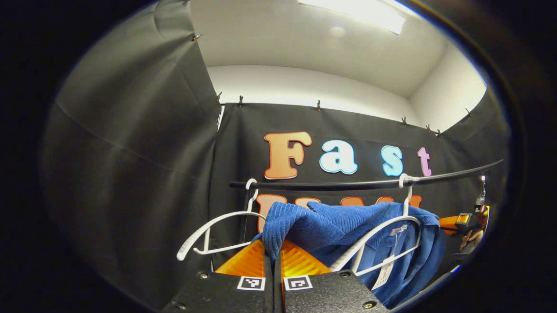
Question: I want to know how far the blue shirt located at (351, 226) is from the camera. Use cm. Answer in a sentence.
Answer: Looking through the camera, the blue shirt located at (351, 226) is about 13.0 centimetres away.

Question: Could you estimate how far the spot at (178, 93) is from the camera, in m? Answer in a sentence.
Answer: From the viewpoint of this photo, the spot at (178, 93) is 0.451 metres away.

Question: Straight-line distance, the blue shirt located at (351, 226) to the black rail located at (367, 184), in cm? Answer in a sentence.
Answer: The 3D distance between the blue shirt located at (351, 226) and the black rail located at (367, 184) comes to 14.5 centimetres.

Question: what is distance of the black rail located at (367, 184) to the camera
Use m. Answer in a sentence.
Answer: The depth of the black rail located at (367, 184) is 0.244 metres.

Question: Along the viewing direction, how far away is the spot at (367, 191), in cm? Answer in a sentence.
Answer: The spot at (367, 191) lies at roughly 72.8 centimetres from the camera.

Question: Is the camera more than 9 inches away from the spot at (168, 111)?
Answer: yep

